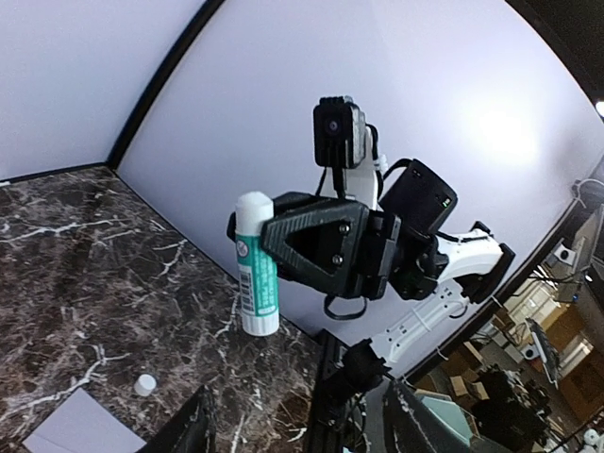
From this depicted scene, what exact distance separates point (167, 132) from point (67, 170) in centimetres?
27.0

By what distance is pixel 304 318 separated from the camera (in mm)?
815

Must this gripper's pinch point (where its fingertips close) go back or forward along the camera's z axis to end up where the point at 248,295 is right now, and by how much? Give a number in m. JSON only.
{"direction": "forward", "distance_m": 0.091}

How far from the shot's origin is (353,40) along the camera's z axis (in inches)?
24.68

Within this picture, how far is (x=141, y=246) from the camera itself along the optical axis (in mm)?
600

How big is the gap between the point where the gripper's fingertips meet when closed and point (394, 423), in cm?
3.4

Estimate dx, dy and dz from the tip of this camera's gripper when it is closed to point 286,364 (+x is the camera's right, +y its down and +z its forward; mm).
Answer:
(-18, 220, 518)

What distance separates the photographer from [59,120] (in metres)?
0.508

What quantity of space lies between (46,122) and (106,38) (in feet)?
0.647

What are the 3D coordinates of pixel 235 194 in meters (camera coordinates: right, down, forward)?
(-0.140, -0.078, 0.762)

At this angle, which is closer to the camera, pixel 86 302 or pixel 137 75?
pixel 86 302

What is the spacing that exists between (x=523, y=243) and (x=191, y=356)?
778mm

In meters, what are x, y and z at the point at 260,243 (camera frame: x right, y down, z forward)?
(-0.018, 0.009, 0.169)

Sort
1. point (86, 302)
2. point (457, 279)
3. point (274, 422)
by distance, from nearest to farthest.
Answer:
point (86, 302)
point (274, 422)
point (457, 279)

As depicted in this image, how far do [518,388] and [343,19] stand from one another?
3.829 metres

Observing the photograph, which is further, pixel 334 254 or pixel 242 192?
pixel 242 192

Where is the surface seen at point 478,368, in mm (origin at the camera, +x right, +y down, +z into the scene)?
(2048, 1567, 2976)

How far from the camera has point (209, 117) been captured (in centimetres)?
72.8

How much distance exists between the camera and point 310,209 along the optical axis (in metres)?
0.184

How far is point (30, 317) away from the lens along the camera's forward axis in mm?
317

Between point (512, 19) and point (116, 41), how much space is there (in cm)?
88.1

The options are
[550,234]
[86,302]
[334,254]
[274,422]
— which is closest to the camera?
[334,254]

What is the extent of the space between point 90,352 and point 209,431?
1.308 feet

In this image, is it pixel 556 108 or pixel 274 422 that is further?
pixel 556 108

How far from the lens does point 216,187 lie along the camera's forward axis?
30.15 inches

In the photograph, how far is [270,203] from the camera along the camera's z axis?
173 millimetres

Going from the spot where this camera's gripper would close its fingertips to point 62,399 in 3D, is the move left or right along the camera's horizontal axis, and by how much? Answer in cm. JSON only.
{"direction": "left", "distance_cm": 27.2}
